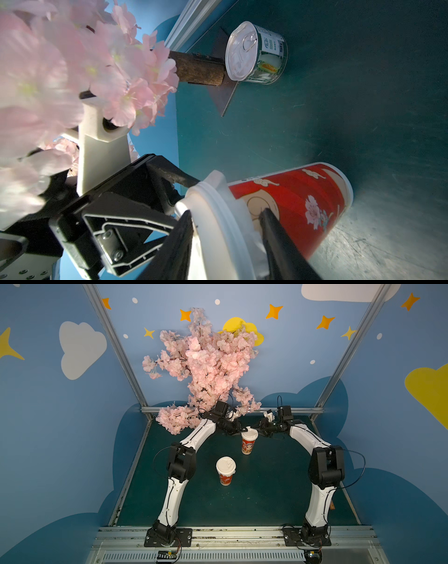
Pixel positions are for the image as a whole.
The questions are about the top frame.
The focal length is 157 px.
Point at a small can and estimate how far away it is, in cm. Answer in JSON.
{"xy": [257, 51], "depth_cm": 20.6}
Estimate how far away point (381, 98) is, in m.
0.153
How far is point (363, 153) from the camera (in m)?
0.167
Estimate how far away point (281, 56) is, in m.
0.229
